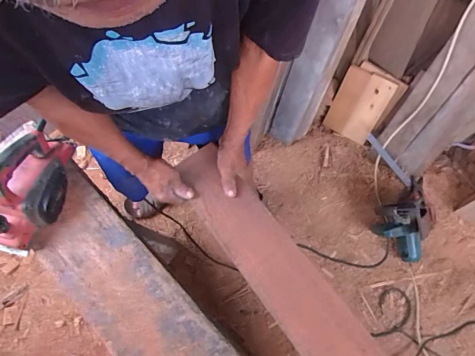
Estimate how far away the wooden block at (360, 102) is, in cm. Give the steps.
Endpoints: (382, 70), (342, 136)
Actual size ≈ 32.7 cm
Apparent size = √((382 − 342)² + (136 − 70)²) = 77 px
Focal length ≈ 330 px
Depth = focal length × actual size / apparent size = 330 × 32.7 / 77 = 140.1 cm
